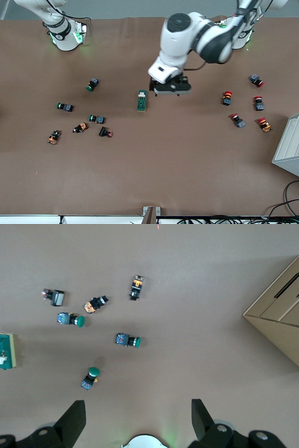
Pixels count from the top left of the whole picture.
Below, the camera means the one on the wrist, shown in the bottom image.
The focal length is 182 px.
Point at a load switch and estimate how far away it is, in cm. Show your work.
Position in the image: (7, 351)
Opposite edges: (8, 333), (8, 368)
Apparent span = 368 - 333 = 35 px
Real span ≈ 12.2 cm
Depth = focal length * real span / apparent span = 182 * 12.2 / 35 = 63.4 cm
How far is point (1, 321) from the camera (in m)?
0.611
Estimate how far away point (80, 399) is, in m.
0.676
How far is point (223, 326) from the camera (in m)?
0.607
